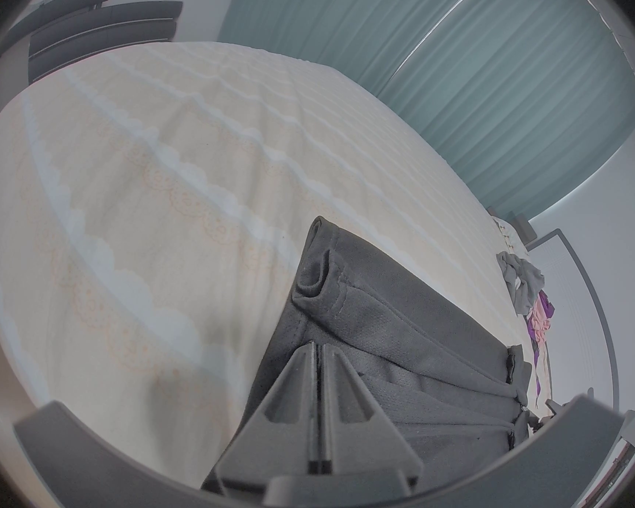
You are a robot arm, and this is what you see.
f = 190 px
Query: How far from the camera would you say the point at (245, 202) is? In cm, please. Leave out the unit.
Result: 12.3
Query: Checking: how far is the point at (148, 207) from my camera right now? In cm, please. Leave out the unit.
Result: 8.7
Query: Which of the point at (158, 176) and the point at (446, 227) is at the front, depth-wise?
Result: point at (158, 176)
